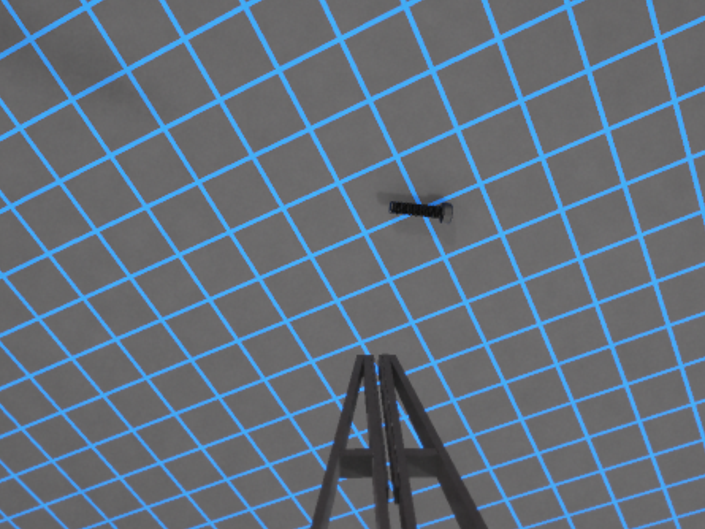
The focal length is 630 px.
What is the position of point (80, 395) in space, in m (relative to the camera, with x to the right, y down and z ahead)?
(-0.099, 0.047, 0.226)

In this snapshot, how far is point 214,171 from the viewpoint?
18.3cm

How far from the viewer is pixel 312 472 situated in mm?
248

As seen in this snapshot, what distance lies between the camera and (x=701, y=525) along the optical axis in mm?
266

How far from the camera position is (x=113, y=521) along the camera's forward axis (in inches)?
10.26

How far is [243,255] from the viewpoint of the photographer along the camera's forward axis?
7.80 inches

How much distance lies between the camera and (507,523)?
264 mm

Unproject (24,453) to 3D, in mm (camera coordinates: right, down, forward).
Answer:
(-126, 73, 240)

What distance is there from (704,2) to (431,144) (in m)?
0.08

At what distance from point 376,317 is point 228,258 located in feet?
0.17

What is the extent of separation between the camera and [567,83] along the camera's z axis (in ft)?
0.57

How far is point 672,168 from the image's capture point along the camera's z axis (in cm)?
18.7

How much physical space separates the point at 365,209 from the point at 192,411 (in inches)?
4.01
